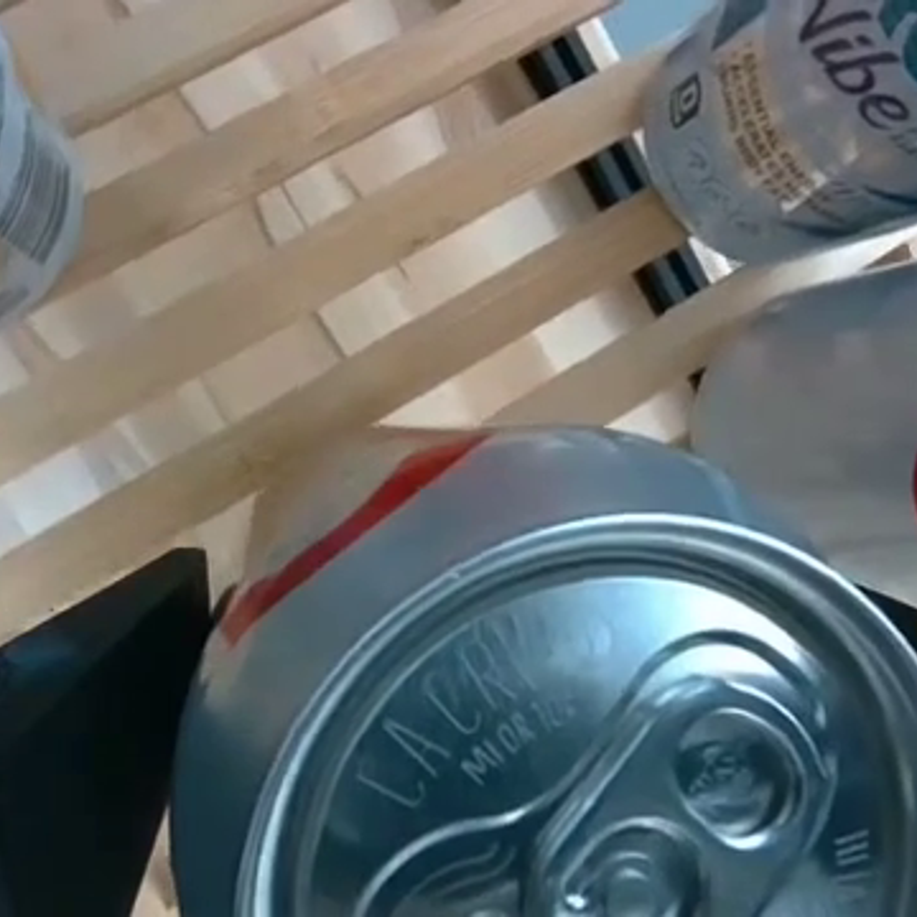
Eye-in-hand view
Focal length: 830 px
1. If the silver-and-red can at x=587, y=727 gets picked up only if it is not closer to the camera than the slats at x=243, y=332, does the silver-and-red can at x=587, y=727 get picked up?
no
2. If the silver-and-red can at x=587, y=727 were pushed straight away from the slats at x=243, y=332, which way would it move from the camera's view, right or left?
right
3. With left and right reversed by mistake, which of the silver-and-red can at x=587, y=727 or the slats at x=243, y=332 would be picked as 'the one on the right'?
the slats
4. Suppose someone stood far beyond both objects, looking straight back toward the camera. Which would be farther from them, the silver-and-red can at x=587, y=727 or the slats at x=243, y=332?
the silver-and-red can
